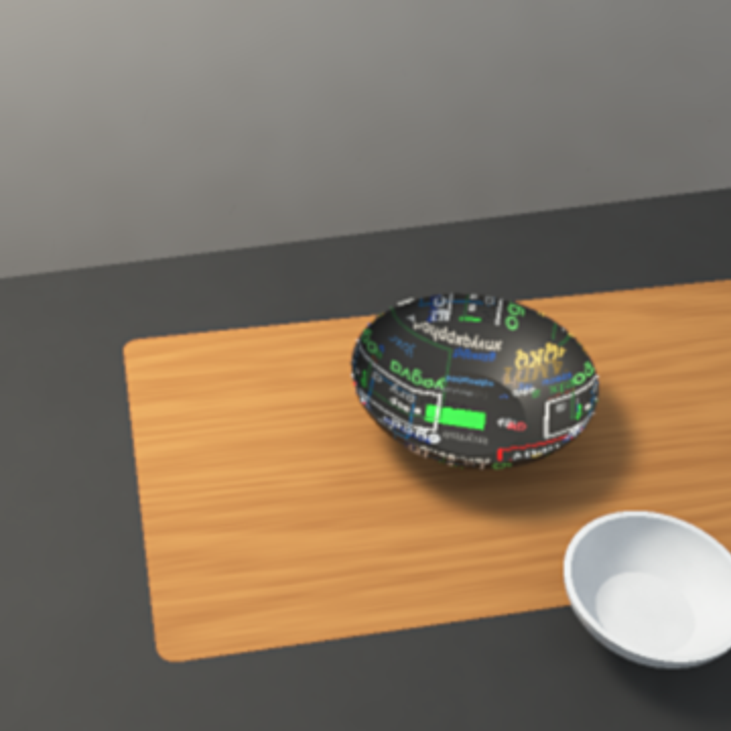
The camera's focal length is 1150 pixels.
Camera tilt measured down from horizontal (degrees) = 42 deg
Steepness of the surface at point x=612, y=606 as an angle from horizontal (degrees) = 0 deg
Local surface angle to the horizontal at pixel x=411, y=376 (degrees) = 29 deg
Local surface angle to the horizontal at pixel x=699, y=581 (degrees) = 46 deg
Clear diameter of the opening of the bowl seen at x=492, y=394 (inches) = 5in
